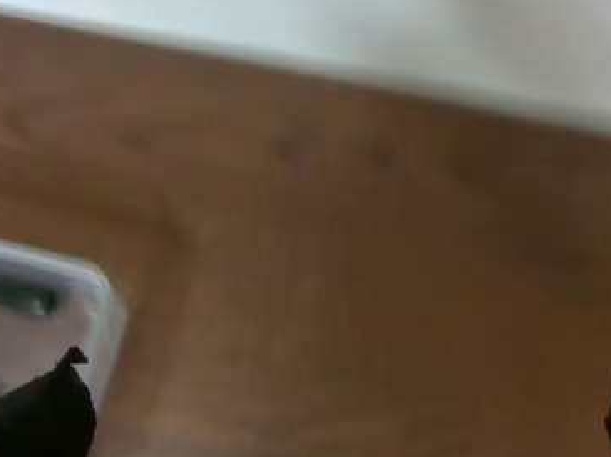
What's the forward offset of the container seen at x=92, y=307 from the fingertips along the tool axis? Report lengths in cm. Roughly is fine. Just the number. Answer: 30
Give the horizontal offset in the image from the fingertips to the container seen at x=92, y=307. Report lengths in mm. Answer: left 211
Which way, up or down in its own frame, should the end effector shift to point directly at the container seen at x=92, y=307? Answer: down
